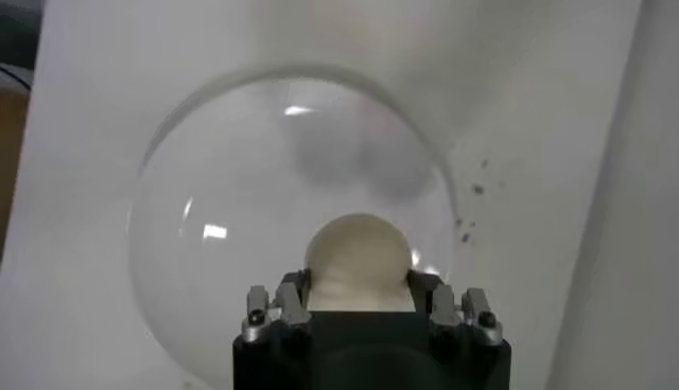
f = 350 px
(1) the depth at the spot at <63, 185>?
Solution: 12.6 in.
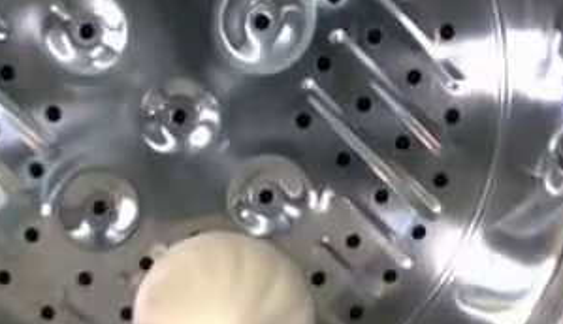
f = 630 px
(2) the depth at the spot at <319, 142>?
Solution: 10.7 in.
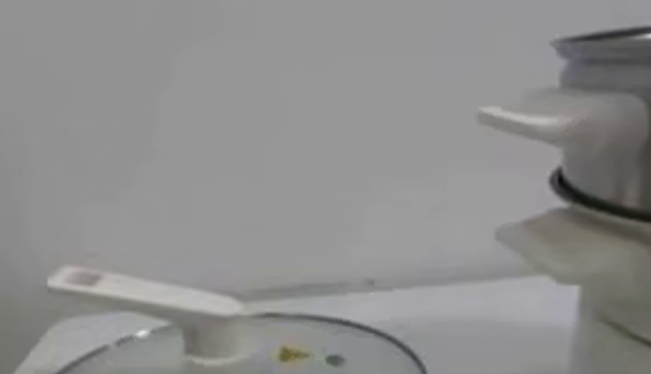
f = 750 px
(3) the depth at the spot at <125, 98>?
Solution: 29.3 in.
